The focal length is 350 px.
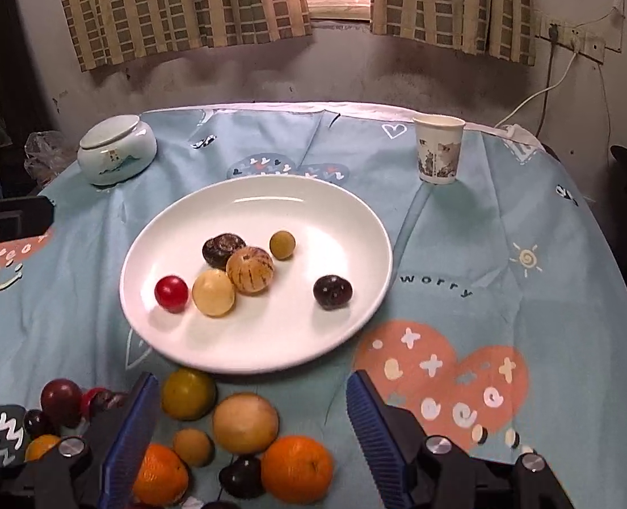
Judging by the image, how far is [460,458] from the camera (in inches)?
2.79

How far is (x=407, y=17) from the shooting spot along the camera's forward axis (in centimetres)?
75.7

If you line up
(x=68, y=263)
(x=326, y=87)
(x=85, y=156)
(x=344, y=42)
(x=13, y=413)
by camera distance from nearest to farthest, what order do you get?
(x=13, y=413) < (x=68, y=263) < (x=85, y=156) < (x=344, y=42) < (x=326, y=87)

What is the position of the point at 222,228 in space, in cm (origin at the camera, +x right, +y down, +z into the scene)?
(-10.1, -2.9, 38.1)

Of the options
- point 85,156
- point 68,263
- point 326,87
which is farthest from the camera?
point 326,87

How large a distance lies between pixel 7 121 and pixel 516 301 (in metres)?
1.83

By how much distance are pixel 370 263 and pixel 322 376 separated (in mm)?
116

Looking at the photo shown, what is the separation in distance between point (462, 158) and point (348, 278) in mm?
307

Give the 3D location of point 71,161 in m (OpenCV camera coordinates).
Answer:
(-0.822, -0.351, 0.972)

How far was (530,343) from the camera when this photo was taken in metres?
0.26

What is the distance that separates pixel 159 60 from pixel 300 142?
2.995 ft

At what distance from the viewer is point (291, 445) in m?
0.19

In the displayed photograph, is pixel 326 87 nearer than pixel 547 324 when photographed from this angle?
No

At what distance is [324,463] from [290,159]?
414 millimetres

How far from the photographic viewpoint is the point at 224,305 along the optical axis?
0.931 feet

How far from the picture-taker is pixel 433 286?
318mm

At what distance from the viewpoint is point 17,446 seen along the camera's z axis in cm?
18.8

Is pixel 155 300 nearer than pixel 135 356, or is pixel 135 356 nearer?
pixel 135 356

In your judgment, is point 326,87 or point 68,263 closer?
point 68,263

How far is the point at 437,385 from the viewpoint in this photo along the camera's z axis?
248 millimetres

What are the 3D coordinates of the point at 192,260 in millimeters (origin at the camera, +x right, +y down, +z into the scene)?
(-124, 5, 346)

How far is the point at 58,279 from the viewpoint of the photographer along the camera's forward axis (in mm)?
337

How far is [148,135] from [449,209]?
0.46 metres
